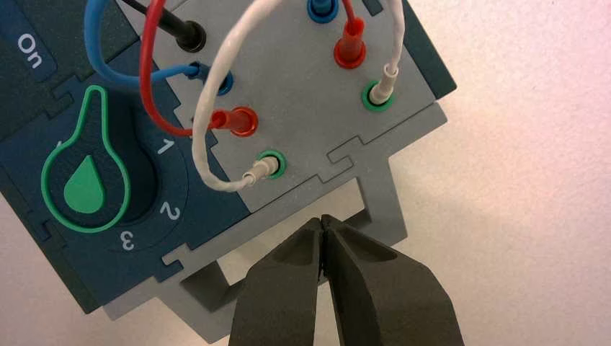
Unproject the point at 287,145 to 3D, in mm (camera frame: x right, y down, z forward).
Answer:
(-8, -12, 141)

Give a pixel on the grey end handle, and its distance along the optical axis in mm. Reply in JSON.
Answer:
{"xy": [386, 194], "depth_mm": 139}

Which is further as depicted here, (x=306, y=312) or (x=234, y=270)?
(x=234, y=270)

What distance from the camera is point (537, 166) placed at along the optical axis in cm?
21.1

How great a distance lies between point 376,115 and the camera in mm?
135

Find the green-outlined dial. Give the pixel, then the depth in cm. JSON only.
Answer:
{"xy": [86, 177], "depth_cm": 13.0}

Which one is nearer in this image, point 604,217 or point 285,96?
point 285,96

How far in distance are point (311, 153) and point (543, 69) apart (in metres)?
0.180

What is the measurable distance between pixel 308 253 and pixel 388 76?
64 millimetres

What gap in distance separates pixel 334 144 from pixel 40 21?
0.505ft

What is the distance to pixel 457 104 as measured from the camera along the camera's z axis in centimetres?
21.2

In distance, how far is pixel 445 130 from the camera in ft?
0.703

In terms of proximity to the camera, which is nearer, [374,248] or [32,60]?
[374,248]

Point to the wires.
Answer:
(233, 54)

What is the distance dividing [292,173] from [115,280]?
10.9cm

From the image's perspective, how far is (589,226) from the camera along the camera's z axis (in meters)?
0.212

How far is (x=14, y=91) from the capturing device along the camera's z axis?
0.153 metres

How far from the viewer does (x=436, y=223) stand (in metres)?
0.222

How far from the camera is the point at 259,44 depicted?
0.449 feet

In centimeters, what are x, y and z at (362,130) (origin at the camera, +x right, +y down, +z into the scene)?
(2.6, -1.8, 13.6)
